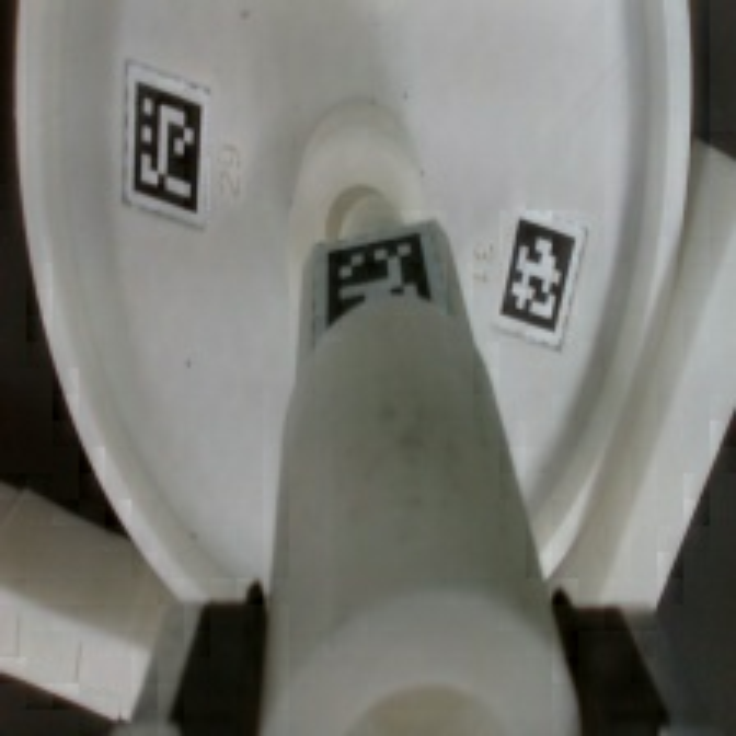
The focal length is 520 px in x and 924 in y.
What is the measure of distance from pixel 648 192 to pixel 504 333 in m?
0.052

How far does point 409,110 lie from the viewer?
0.538 feet

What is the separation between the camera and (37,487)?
7.65 inches

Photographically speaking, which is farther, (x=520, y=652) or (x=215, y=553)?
(x=215, y=553)

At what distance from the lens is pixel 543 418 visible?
0.623 feet

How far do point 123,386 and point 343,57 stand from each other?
97 millimetres

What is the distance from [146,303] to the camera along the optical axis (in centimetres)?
17.5

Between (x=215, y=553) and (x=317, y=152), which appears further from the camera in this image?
(x=215, y=553)

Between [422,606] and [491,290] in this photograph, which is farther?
[491,290]

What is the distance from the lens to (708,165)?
0.163 m

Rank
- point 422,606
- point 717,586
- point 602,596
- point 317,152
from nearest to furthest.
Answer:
point 422,606
point 317,152
point 602,596
point 717,586

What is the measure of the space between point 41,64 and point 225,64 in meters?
0.053

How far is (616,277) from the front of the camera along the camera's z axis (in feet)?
0.582

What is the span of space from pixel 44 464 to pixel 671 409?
218mm

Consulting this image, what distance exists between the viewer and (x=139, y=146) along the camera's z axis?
163 millimetres

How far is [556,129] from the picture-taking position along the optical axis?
167 mm

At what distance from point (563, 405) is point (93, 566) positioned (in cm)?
17.4

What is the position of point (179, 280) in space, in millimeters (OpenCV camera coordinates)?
(-65, -15, 173)

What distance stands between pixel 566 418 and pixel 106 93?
165 millimetres

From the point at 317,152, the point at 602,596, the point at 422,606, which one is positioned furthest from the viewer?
the point at 602,596

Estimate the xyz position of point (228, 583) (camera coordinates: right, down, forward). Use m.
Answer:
(-0.055, 0.047, 0.197)

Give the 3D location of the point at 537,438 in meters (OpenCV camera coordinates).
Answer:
(0.060, 0.016, 0.191)

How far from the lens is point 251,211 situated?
16.9 centimetres
